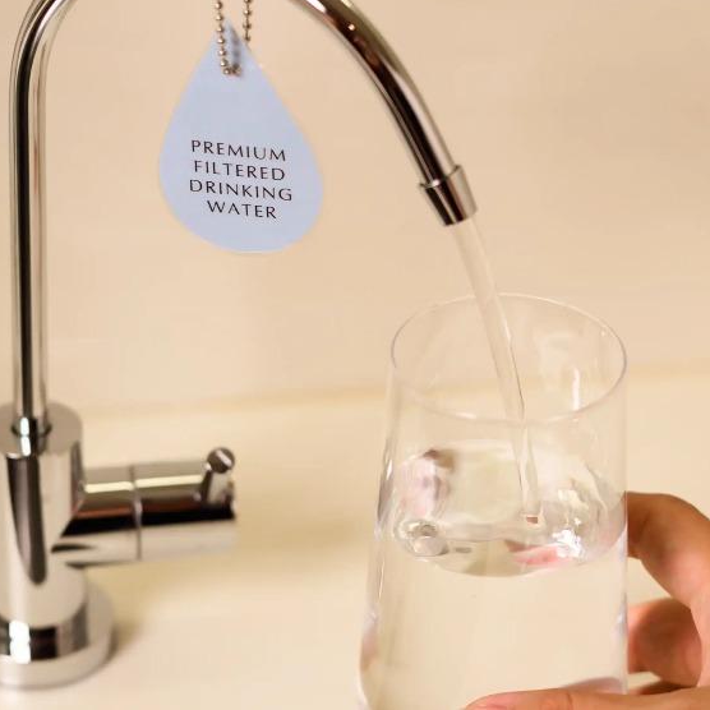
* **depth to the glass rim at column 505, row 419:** 21.6 inches
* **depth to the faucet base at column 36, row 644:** 25.6 inches
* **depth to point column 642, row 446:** 30.8 inches
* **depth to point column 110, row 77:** 26.5 inches
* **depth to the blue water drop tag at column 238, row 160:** 22.7 inches
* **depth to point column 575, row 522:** 23.1 inches
